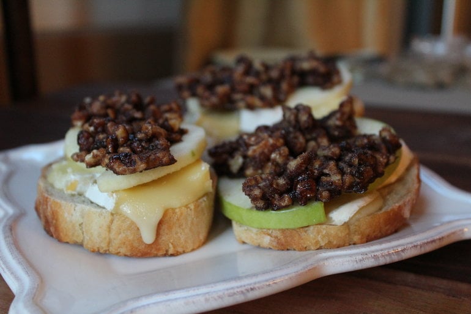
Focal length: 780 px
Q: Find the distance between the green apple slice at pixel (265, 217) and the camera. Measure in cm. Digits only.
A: 27.5
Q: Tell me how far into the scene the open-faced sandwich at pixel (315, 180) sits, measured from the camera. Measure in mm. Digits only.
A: 272
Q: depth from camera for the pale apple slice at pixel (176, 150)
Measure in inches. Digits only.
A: 11.1
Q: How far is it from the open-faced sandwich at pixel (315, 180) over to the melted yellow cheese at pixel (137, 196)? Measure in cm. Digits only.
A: 6.3
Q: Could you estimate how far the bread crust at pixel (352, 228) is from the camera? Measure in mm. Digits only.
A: 276
